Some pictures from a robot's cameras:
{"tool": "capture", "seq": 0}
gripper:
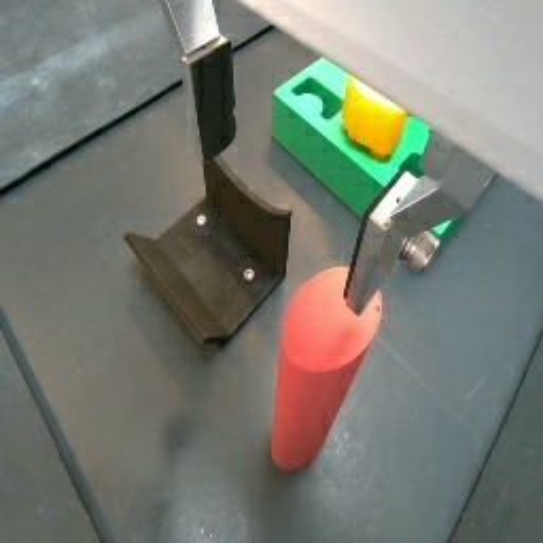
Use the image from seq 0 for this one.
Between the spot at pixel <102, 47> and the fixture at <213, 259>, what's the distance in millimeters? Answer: about 282 millimeters
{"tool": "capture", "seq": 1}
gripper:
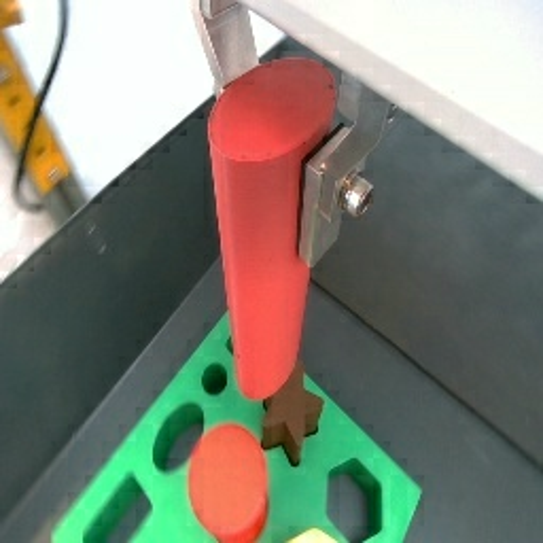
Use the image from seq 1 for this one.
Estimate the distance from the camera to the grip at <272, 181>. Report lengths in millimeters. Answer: about 111 millimeters
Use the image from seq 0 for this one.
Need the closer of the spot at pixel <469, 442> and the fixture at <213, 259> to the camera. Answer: the spot at pixel <469, 442>
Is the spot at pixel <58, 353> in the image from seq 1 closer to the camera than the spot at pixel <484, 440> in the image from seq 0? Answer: no
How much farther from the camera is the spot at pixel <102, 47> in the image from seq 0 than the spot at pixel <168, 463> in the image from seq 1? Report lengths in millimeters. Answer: 90 millimeters
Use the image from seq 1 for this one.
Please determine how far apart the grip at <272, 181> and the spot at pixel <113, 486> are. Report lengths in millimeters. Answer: about 285 millimeters
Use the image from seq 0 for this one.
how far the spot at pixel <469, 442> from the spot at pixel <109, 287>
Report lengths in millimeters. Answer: about 349 millimeters
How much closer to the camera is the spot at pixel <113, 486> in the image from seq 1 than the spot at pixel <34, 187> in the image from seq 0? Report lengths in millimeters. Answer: 98 millimeters
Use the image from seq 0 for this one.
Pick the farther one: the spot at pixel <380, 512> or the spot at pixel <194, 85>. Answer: the spot at pixel <380, 512>
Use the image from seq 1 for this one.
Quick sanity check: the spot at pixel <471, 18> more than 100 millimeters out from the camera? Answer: no
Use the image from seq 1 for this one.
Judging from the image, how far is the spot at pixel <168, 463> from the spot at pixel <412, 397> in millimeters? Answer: about 277 millimeters
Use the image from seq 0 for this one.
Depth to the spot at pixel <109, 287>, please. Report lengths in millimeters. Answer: about 334 millimeters
